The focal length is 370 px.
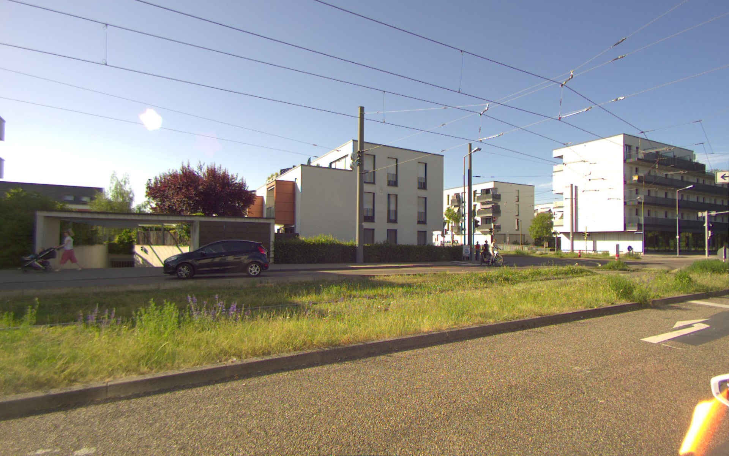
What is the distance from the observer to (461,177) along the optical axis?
1220 inches

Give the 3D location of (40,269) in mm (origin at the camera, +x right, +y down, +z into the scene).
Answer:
(-13494, 1526, 15457)

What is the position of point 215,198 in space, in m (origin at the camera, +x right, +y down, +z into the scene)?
(-10.64, -2.15, 26.26)

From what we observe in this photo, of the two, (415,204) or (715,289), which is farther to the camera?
(415,204)

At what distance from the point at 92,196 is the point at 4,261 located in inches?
2034

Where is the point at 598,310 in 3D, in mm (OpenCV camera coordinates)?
(4547, 1502, 7359)

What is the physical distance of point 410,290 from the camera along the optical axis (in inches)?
417

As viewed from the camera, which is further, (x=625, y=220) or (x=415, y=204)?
(x=625, y=220)

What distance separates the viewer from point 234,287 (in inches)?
424

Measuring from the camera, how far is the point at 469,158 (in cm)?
3390

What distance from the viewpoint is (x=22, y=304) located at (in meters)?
7.89

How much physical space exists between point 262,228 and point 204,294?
42.1 ft

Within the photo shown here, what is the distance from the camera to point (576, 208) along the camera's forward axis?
58.5 meters

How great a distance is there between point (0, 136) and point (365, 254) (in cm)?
2904

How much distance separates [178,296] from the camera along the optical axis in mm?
8895

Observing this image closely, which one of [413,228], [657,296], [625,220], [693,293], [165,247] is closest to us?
[657,296]

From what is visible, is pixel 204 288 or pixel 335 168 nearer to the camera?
pixel 204 288

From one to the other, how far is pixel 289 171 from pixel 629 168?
50.9 metres

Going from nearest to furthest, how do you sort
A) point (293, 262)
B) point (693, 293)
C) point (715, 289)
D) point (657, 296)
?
point (657, 296) → point (693, 293) → point (715, 289) → point (293, 262)

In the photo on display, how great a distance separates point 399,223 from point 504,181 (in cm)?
5265

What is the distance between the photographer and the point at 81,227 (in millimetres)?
25011

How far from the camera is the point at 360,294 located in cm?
1002

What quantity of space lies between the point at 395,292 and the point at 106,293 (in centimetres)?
729
